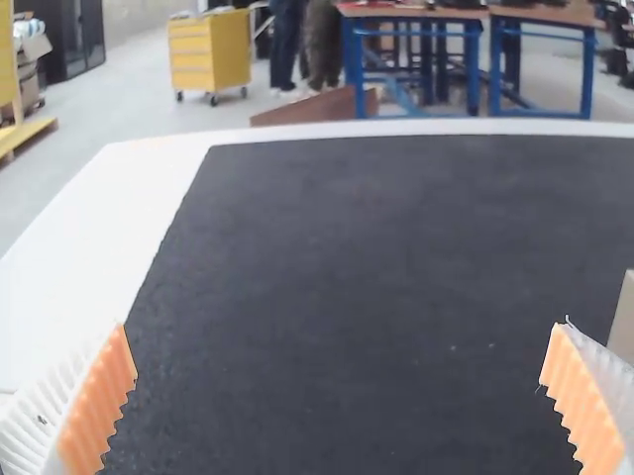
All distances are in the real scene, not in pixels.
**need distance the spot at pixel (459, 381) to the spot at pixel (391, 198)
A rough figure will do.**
35 centimetres

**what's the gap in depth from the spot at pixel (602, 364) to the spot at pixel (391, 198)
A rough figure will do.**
60 centimetres

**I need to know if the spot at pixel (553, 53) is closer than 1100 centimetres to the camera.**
yes

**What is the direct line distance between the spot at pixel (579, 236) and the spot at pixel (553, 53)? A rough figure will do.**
701 centimetres

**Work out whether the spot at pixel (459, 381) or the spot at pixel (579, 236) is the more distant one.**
the spot at pixel (579, 236)

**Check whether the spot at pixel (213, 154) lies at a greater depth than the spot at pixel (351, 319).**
yes

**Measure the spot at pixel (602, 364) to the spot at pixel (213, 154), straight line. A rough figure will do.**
86 centimetres

